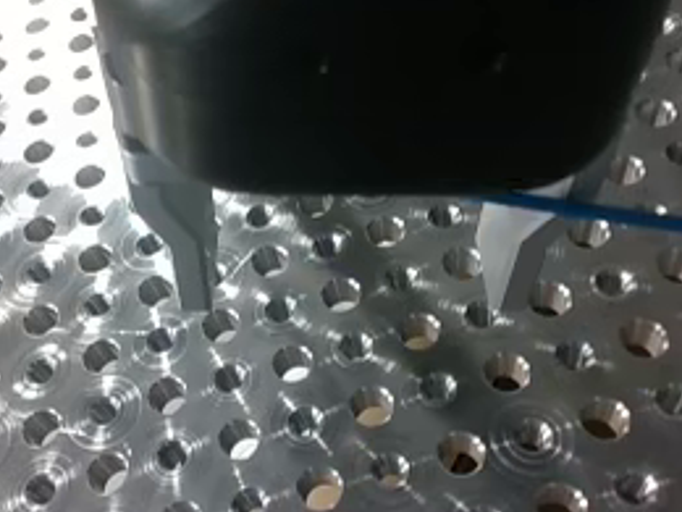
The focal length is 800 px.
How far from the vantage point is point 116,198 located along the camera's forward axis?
20.7cm

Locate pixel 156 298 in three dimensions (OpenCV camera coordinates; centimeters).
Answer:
(-4.4, 1.0, 18.8)

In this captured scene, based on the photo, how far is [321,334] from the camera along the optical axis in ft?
0.58

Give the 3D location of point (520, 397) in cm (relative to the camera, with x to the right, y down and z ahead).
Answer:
(3.6, 2.9, 16.3)

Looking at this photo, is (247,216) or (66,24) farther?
(66,24)

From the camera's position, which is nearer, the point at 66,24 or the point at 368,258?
the point at 368,258

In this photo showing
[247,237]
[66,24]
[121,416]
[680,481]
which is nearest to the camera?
[680,481]

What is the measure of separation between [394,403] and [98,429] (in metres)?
0.06

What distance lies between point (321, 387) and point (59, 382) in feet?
0.20

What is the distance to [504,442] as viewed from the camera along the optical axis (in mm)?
158

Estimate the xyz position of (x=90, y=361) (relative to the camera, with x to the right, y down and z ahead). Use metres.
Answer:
(-0.058, 0.024, 0.181)

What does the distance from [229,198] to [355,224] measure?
34 mm

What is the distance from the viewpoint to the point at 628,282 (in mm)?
175

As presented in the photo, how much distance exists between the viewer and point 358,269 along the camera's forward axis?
0.607 feet

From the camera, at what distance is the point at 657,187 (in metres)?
0.19

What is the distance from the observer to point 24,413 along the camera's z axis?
0.570 ft

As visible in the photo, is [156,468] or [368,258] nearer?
[156,468]

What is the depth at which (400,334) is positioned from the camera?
17.4 cm

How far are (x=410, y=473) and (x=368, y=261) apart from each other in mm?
51

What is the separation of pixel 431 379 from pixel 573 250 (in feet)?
0.14

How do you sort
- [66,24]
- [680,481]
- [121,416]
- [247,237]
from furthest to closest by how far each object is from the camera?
[66,24] → [247,237] → [121,416] → [680,481]

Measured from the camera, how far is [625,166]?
0.19 m

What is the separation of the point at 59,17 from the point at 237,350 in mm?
142
